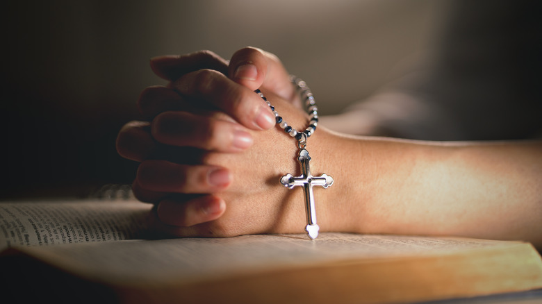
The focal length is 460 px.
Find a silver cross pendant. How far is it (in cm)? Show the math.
Location: (308, 189)
Edge pixels: (301, 148), (315, 238)
Apparent size = √((315 − 301)² + (238 − 148)²) = 91 px
Real size ≈ 5.1 cm
Distance from the camera = focal length × real size ÷ apparent size = 460 × 5.1 ÷ 91 = 25.8 cm
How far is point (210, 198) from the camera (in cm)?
24.6
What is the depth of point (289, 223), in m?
0.272
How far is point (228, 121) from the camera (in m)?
0.244
